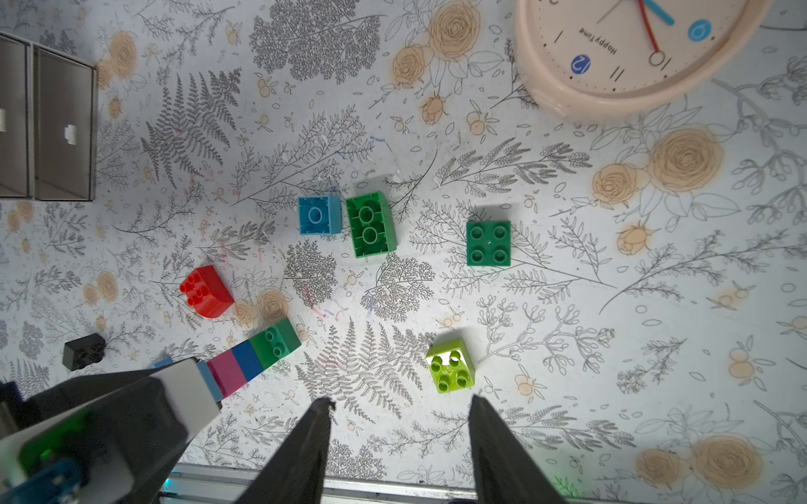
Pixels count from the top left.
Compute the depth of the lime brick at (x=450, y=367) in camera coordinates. 23.1 cm
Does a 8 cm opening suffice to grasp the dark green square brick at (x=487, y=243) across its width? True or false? true
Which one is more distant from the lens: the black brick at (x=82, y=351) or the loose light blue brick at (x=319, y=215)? the black brick
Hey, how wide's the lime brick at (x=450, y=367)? 3.4 cm
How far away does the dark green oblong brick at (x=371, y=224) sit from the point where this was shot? 23.4 cm
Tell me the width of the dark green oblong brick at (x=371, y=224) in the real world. 3.6 cm
